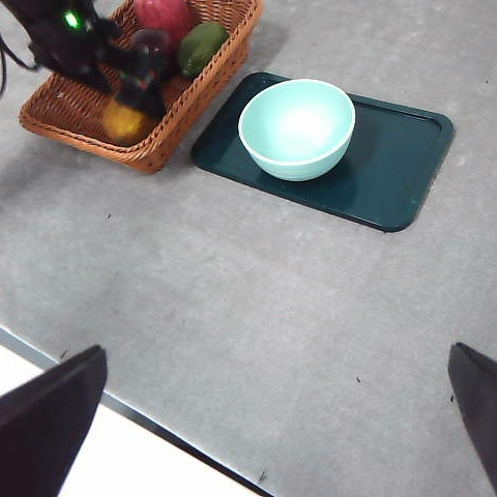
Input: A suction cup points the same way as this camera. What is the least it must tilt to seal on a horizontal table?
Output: about 33 deg
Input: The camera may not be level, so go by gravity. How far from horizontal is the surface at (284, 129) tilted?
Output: about 41 deg
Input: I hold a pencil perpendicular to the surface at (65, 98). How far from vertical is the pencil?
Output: about 73 deg
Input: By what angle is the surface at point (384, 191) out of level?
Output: about 1 deg
